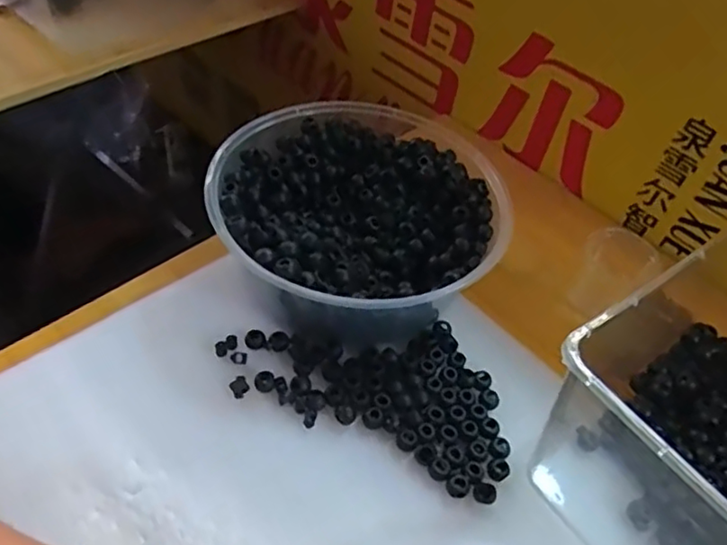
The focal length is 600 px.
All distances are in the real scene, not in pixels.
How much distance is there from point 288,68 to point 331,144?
49.4 centimetres

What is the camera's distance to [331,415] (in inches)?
17.96

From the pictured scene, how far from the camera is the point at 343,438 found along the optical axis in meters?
0.449

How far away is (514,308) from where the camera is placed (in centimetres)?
56.7

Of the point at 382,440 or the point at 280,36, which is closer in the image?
the point at 382,440

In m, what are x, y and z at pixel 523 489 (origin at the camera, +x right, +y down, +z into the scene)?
(0.115, 0.156, 0.434)

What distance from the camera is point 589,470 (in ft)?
1.466

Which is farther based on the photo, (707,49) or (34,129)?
(34,129)

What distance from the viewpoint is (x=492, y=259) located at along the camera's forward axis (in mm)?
461

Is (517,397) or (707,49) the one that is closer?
(517,397)

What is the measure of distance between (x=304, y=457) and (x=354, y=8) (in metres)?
0.637

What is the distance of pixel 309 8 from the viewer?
0.910 m

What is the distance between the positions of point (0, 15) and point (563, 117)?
75.4 cm

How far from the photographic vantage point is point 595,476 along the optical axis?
1.460 feet

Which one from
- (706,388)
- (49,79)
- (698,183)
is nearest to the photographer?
(706,388)

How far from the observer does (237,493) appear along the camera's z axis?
1.364 ft

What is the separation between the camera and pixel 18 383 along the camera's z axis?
17.70 inches

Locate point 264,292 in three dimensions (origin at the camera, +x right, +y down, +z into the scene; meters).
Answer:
(-0.083, 0.017, 0.503)

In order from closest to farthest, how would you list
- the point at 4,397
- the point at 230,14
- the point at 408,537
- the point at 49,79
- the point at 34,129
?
the point at 408,537 < the point at 4,397 < the point at 49,79 < the point at 230,14 < the point at 34,129

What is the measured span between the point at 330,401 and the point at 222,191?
0.189m

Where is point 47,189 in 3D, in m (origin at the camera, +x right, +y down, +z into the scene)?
(-0.590, -0.155, 1.125)

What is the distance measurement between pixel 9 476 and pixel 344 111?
1.349 ft

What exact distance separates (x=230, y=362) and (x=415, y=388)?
147 millimetres
